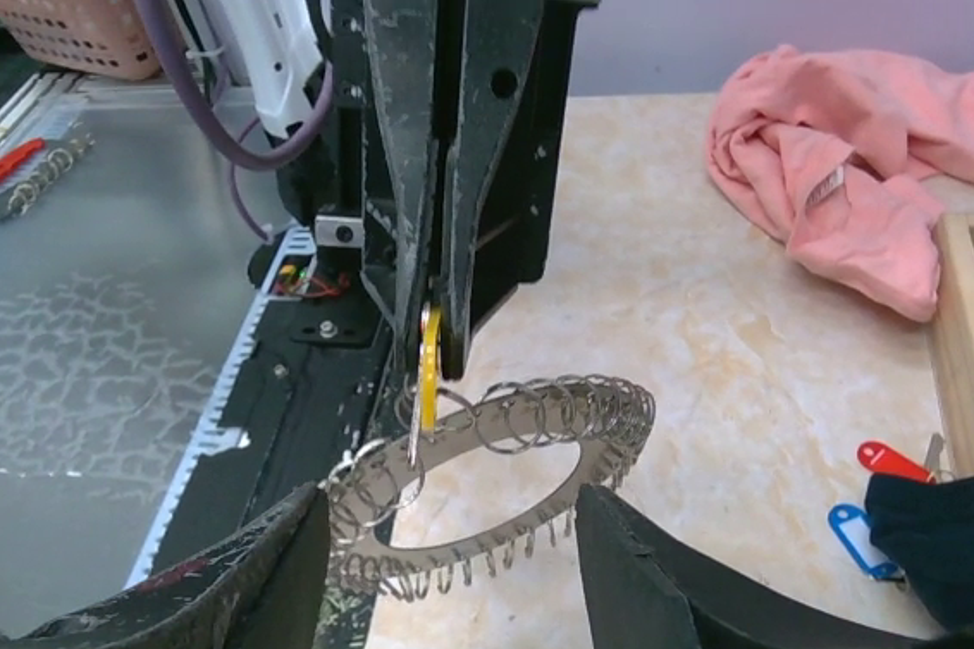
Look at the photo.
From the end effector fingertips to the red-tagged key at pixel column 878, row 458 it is 38.4 cm.
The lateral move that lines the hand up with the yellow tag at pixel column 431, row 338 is 0.6 cm to the left.
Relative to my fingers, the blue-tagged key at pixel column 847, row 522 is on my right.
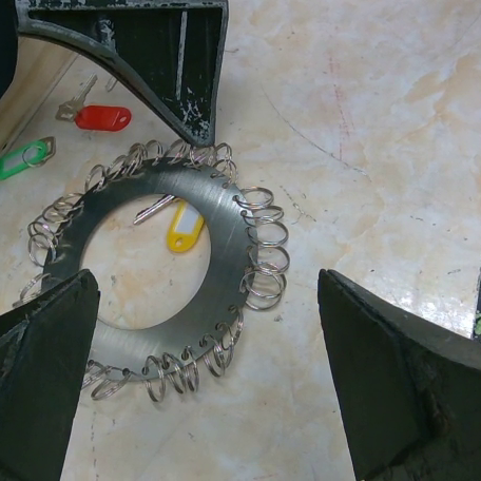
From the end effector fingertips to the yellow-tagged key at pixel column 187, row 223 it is 10.4 cm.
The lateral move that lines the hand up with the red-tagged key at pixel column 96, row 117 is 8.8 cm to the left.
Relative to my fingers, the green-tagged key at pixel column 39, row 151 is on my left.
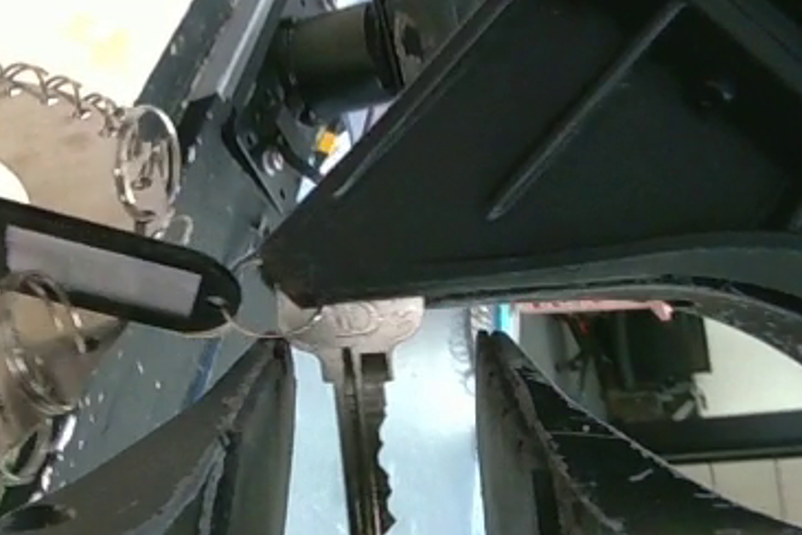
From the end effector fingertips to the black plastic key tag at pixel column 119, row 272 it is 4.7 cm.
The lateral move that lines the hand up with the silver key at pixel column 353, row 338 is 0.5 cm to the left.
